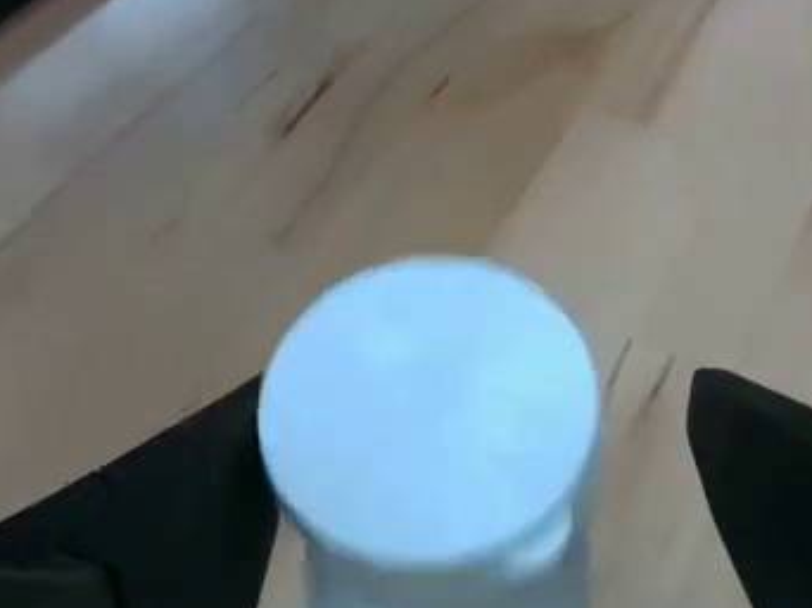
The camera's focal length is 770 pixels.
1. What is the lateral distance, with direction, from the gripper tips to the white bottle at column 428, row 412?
left 0.009 meters
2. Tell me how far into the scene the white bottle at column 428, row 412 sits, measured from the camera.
about 0.085 meters
